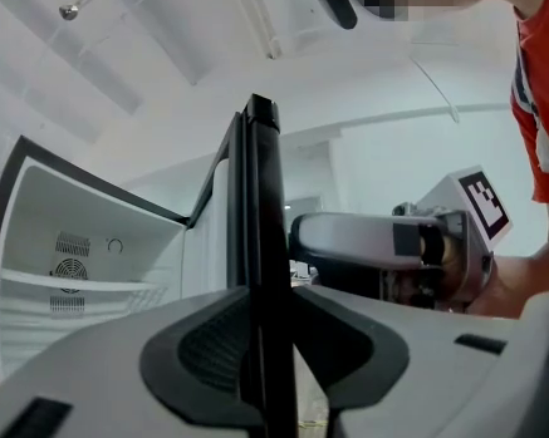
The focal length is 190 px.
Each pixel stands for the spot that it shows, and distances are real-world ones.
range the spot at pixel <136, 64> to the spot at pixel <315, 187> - 12.3 feet.
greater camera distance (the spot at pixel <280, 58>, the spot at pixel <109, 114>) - The spot at pixel <109, 114>.
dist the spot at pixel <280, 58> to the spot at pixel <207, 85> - 3.4 feet.
